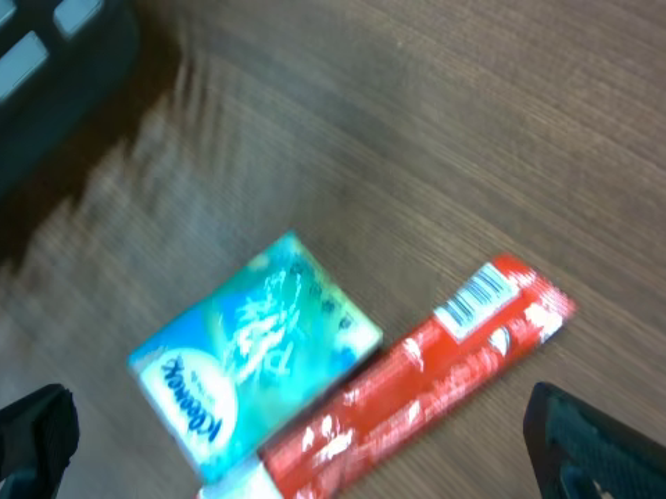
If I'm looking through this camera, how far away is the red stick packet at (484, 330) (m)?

approx. 0.165 m

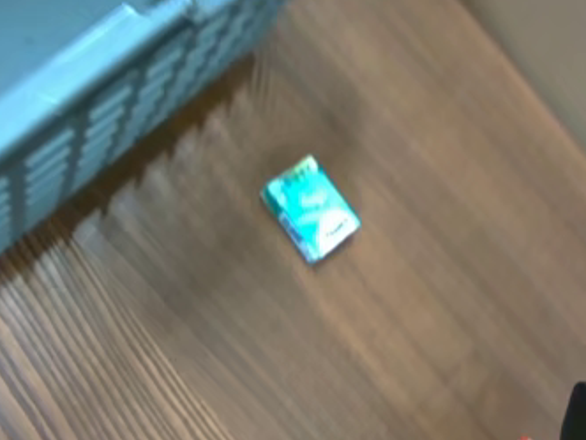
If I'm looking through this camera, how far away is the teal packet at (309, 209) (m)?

approx. 0.471 m

